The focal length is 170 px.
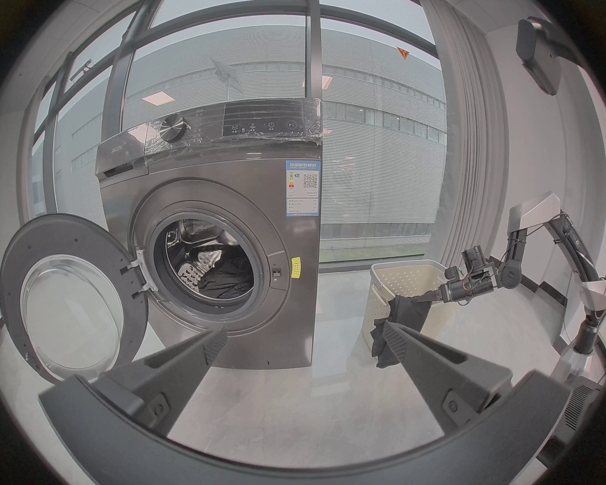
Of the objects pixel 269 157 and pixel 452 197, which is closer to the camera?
pixel 269 157

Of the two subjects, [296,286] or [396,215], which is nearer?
[296,286]

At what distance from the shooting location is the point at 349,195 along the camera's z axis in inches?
43.71

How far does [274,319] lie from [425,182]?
143.8 centimetres

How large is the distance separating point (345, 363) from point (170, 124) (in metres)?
0.92

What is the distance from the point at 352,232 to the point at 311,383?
1.00m

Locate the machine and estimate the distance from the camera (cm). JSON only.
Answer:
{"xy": [250, 190], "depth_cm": 31.1}

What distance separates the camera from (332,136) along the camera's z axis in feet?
3.10

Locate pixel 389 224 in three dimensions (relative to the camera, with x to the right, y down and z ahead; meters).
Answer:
(0.680, -0.143, 1.226)

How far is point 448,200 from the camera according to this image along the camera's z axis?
98.9 centimetres

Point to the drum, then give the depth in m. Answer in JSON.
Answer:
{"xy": [215, 271], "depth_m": 0.614}

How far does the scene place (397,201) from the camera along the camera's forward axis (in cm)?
115.8

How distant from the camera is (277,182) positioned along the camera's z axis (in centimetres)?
31.1

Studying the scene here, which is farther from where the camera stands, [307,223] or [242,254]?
[242,254]

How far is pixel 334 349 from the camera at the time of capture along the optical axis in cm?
65.0

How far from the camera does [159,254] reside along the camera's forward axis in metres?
0.38

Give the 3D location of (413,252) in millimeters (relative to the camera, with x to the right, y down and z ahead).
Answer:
(1017, 88, 1365)

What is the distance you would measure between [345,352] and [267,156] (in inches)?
30.19

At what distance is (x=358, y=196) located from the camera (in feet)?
3.67
